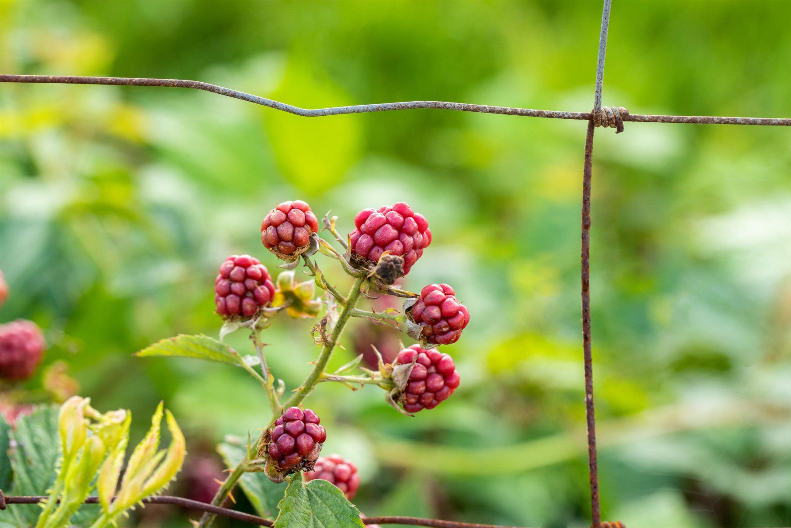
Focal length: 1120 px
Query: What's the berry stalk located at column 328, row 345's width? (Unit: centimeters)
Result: 0.2 centimeters
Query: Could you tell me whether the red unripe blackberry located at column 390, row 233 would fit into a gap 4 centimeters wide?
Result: yep
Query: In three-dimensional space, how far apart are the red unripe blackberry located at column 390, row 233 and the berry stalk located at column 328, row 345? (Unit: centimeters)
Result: 2.8 centimeters
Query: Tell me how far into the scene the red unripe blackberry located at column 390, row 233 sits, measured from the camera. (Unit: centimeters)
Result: 23.4 centimeters
